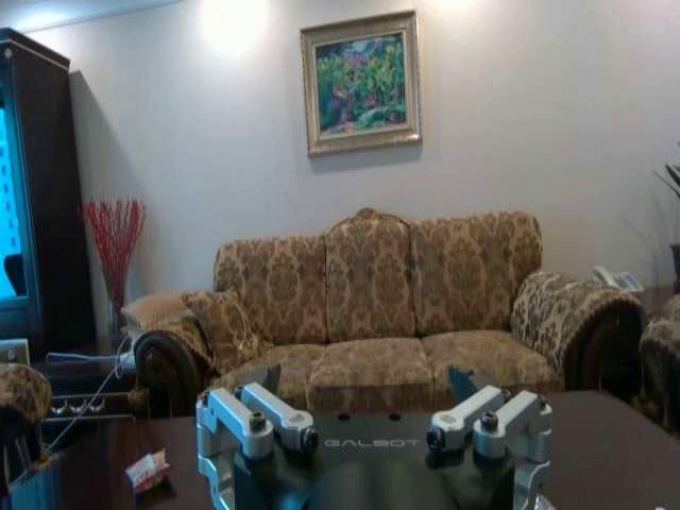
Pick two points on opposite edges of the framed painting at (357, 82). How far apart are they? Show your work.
True size: about 77.0 cm
Opposite edges: (305, 86), (419, 79)
Apparent size = sqrt((419 - 305)^2 + (86 - 79)^2) = 114 px
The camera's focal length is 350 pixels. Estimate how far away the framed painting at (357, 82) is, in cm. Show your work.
Depth = focal length * true size / apparent size = 350 * 77.0 / 114 = 236.4 cm
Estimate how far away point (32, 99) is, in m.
2.296
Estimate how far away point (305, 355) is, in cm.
186.5
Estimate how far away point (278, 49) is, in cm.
241.0
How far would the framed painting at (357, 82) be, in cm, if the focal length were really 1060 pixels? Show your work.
Depth = focal length * true size / apparent size = 1060 * 77.0 / 114 = 716.0 cm
